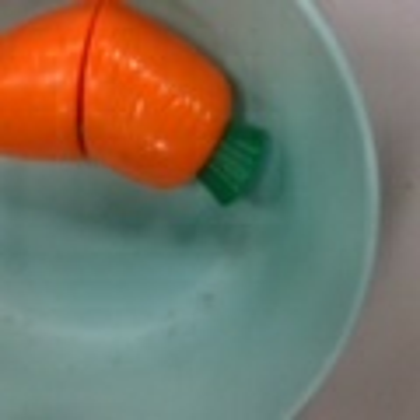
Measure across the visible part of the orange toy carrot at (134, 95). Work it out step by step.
True size: about 3.2 cm
Endpoints: (118, 171), (150, 24)
Size in the image = sqrt((150 - 118)^2 + (171 - 24)^2) = 150 px
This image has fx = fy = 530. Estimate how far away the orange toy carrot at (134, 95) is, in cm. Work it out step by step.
Distance from the camera = focal length * true size / size in the image = 530 * 3.2 / 150 = 11.3 cm
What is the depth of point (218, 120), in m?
0.12
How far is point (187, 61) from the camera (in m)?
0.12
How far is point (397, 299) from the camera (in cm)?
15.8
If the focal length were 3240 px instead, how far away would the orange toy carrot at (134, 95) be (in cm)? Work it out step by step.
Distance from the camera = focal length * true size / size in the image = 3240 * 3.2 / 150 = 69.1 cm
